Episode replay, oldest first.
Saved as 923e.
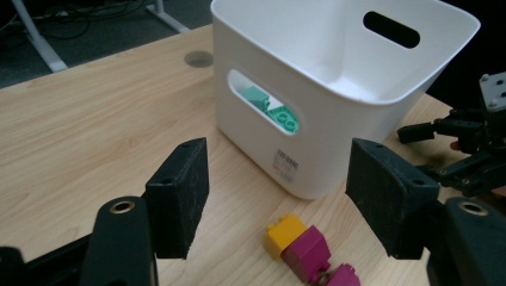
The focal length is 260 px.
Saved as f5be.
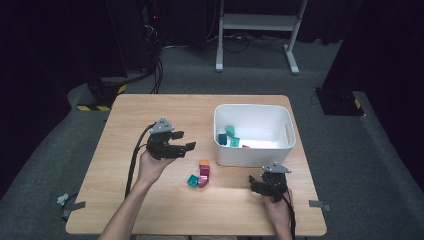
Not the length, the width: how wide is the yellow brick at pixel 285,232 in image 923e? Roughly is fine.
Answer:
roughly 0.02 meters
